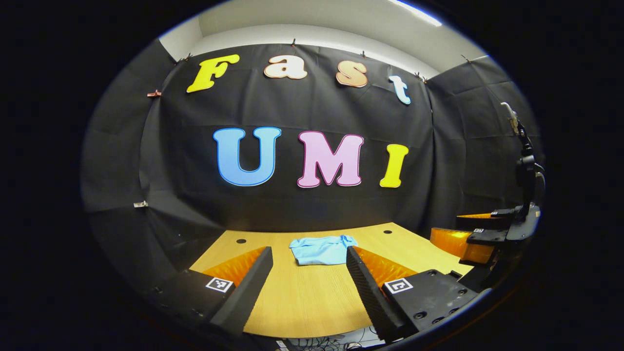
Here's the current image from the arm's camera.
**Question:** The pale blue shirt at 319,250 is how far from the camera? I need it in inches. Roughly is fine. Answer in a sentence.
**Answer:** The z-distance from the camera to the pale blue shirt at 319,250 is 26 in.

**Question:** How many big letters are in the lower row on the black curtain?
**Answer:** There are three letters in the lower row.

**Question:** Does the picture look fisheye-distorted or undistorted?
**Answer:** Fisheye-distorted

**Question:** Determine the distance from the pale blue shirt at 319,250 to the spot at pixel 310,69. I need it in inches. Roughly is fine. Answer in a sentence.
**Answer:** The vector from the pale blue shirt at 319,250 to the spot at pixel 310,69 has a length of 44 in.

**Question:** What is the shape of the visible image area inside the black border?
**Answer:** Roughly round or oval

